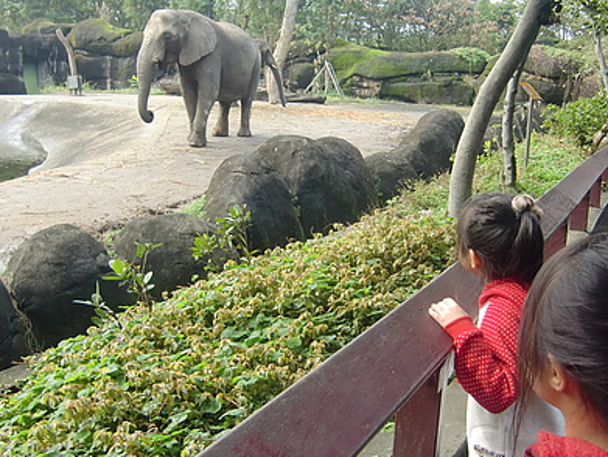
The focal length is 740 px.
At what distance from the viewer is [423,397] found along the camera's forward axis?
2.23 m

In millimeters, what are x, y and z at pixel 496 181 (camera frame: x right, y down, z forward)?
(2298, -563, 8776)

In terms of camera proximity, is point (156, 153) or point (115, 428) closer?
point (115, 428)

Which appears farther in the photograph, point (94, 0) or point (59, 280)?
point (94, 0)

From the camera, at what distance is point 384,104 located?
86.8 ft

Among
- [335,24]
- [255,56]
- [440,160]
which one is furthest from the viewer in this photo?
[335,24]

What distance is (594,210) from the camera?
6436 mm

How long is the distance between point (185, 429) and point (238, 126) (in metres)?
14.7

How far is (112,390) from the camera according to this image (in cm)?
324

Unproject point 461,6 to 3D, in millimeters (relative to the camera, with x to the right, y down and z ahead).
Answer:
(7227, -10182, 34149)

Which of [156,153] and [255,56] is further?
[255,56]

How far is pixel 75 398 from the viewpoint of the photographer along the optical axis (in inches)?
136

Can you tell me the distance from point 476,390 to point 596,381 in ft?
2.55

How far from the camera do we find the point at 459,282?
2356 mm

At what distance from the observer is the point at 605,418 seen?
4.15 ft

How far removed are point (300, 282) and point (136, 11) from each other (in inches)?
1658

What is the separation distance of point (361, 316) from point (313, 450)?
2621 mm

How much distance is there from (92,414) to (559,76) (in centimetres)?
2378

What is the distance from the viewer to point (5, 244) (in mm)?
7315

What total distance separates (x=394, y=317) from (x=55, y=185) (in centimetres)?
915

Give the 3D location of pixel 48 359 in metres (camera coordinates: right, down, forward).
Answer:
(-1.52, 0.79, 4.38)

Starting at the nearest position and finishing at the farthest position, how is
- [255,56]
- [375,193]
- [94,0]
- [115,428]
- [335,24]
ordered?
[115,428] < [375,193] < [255,56] < [335,24] < [94,0]

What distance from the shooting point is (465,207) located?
2327 millimetres
